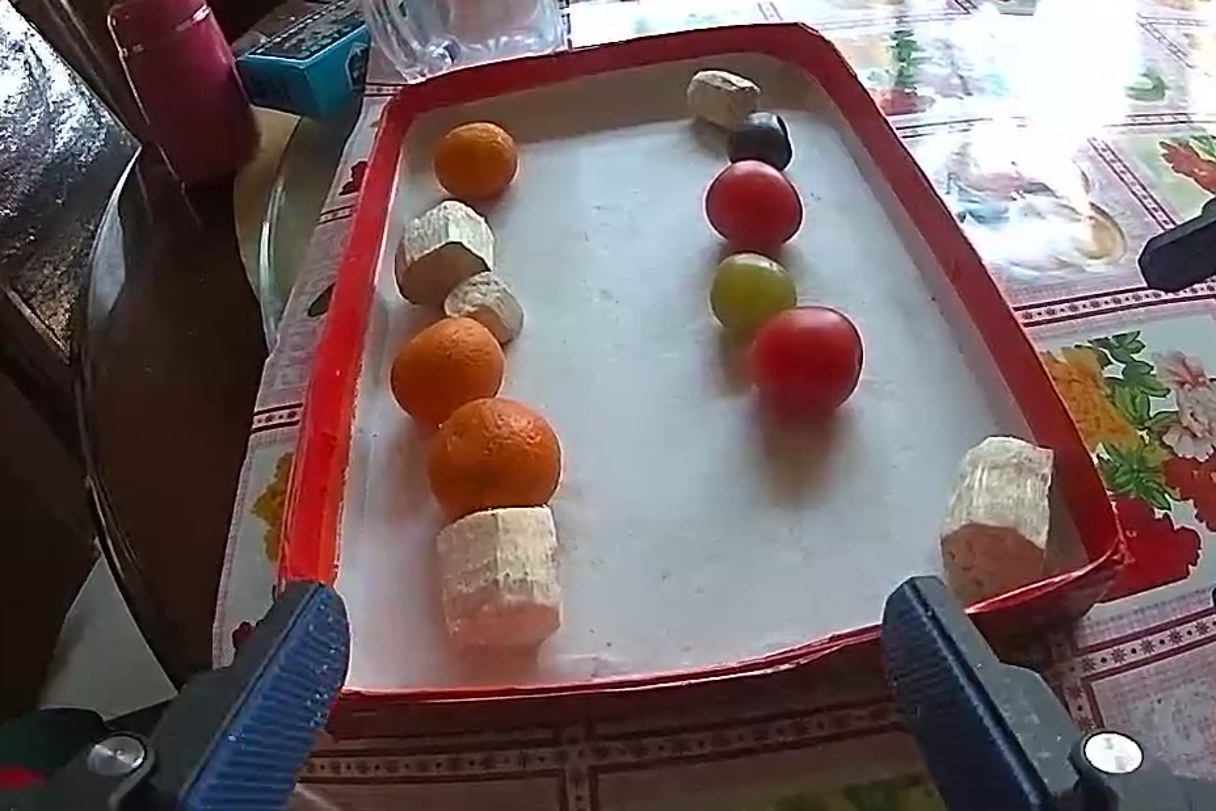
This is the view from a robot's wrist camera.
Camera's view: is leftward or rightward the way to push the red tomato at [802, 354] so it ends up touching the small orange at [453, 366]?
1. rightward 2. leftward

2.

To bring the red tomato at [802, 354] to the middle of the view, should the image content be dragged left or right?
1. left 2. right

1.

